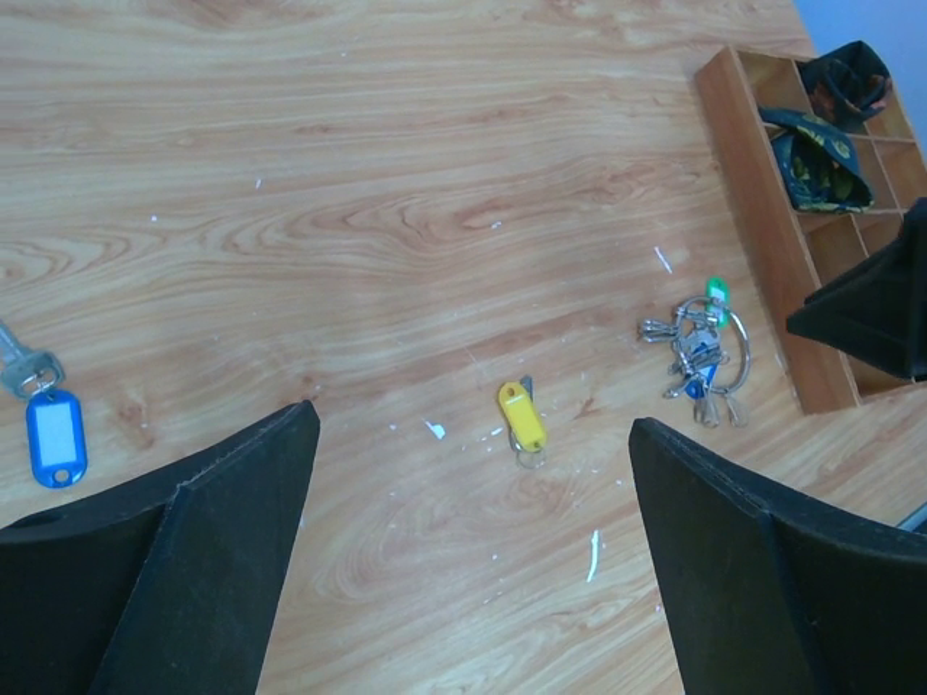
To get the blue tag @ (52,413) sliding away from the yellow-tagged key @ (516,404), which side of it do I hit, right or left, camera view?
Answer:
Right
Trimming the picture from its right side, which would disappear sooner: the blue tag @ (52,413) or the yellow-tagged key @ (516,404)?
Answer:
The yellow-tagged key
